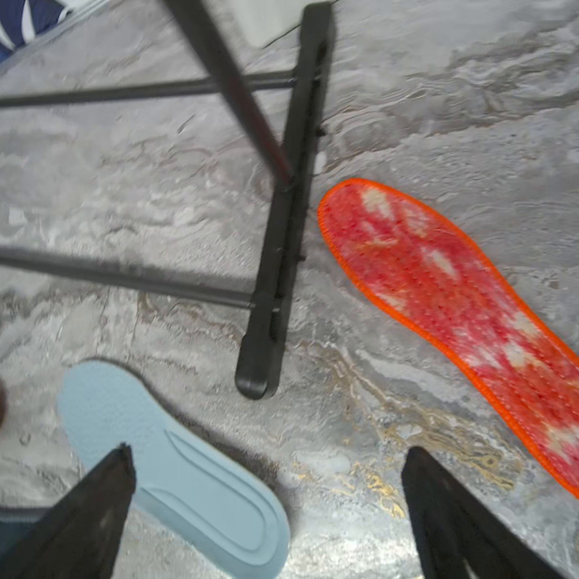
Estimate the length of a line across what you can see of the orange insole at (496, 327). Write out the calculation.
Physical size ≈ 5.7 cm
Edge pixels: (459, 367), (522, 301)
Size in the image = √((522 − 459)² + (367 − 301)²) = 91 px
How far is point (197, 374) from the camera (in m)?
0.278
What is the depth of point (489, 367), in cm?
20.8
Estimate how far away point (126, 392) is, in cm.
29.2
